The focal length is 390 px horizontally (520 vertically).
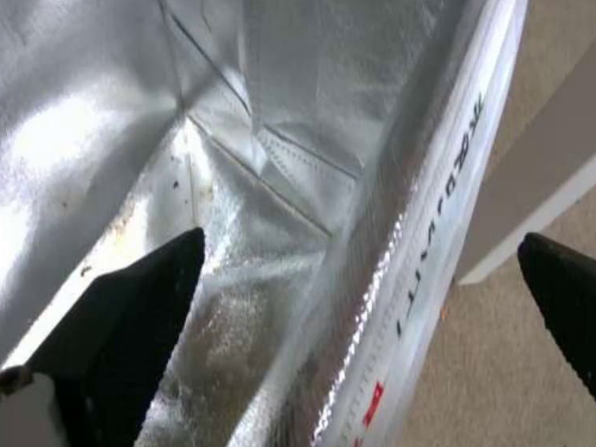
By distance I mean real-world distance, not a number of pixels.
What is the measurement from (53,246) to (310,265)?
21.4 centimetres

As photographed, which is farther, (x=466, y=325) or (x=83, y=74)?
(x=466, y=325)

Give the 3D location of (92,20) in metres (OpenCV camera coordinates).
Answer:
(-0.133, -0.099, 0.259)

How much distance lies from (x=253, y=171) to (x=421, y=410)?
224mm

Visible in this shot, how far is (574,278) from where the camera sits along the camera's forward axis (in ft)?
0.291

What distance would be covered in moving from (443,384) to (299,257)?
0.156m

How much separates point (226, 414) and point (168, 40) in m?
0.233

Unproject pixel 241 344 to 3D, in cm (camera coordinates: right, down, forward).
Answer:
(-4.7, 7.8, 33.3)

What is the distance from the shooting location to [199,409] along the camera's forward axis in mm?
317

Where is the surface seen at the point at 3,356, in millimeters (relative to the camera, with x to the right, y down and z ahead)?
(-222, 75, 307)

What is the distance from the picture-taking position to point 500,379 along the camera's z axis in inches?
13.40

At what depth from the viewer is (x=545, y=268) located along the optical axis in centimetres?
9.9

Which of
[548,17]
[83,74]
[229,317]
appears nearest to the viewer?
[83,74]

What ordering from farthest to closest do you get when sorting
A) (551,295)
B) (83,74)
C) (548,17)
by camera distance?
(548,17), (83,74), (551,295)

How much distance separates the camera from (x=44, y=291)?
328 mm

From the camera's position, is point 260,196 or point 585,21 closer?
point 260,196

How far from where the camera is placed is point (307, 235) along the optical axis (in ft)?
1.190

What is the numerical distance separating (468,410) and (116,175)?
34.8 centimetres

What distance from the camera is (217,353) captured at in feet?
1.080

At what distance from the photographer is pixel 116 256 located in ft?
1.119

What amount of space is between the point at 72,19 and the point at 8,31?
37mm

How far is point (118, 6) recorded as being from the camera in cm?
26.8

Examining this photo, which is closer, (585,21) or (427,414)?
(427,414)
